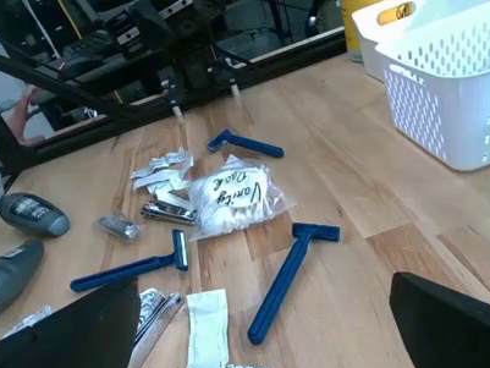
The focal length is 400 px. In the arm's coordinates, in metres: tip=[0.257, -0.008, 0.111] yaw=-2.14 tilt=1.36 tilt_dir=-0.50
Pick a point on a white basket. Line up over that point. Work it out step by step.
White basket: at (453, 60)
Spot straight below the gripper: below the image
Error right in the image ≈ 0.198 m
Error up in the image ≈ 0.345 m
Image right, in the arm's axes = (cos(yaw), sin(yaw)) = (cos(-2.14), sin(-2.14)) = (-0.539, -0.842)
Image up, in the arm's axes = (-sin(yaw), cos(yaw)) = (0.842, -0.539)
Move = error right × image right + error up × image up = 0.198 × (-0.539, -0.842) + 0.345 × (0.842, -0.539) = (0.184, -0.353) m
Target = tip + move = (0.257, -0.008) + (0.184, -0.353) = (0.441, -0.361) m
Length of the move = √(0.184² + (-0.353)²) = 0.398 m
Lined up before moving (within 0.02 m)? 0.398 ≥ 0.02, so no
